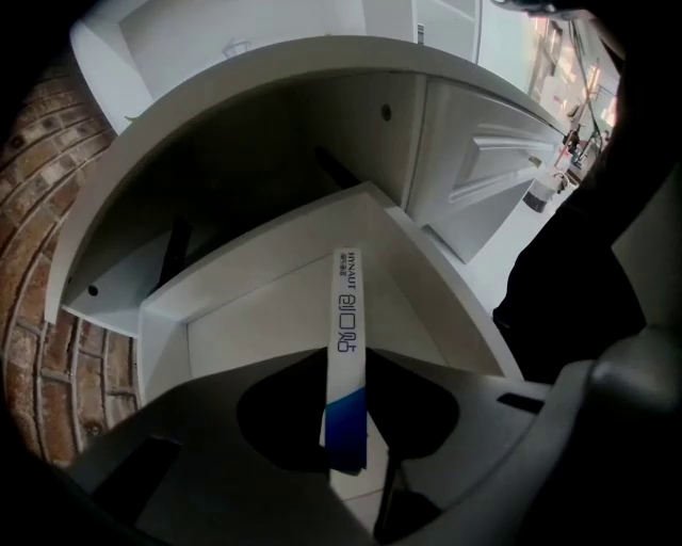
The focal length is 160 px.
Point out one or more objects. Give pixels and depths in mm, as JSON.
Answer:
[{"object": "open white drawer", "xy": [256, 325], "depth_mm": 169}]

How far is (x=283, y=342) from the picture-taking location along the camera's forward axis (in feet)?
0.520

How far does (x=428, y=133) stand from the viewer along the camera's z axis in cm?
9.0

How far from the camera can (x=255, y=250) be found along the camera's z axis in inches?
5.92

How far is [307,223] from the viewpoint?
0.155 m

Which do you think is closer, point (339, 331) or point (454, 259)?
point (339, 331)

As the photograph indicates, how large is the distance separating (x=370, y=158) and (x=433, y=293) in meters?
0.157

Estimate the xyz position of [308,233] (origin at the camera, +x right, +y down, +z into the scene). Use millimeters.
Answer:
(-37, -40, 163)

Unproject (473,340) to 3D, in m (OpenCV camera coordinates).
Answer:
(0.097, 0.052, 0.096)

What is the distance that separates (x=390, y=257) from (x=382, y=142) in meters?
0.117

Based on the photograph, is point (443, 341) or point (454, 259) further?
point (454, 259)

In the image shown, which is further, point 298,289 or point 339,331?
point 298,289

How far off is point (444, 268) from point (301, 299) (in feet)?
0.485

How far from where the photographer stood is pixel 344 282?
0.381 feet

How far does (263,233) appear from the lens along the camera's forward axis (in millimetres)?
143

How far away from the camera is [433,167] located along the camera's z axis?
4.55 inches

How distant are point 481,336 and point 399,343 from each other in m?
0.081

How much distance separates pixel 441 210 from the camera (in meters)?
0.175
